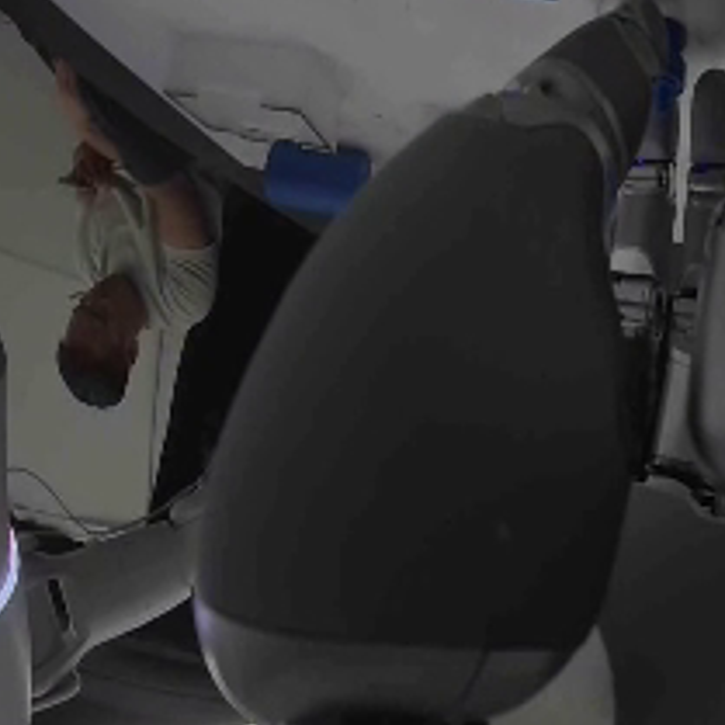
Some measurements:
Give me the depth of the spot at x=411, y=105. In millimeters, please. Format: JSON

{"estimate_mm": 189}

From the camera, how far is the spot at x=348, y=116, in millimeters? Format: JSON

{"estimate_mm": 221}

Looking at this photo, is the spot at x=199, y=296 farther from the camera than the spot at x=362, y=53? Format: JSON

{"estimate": true}

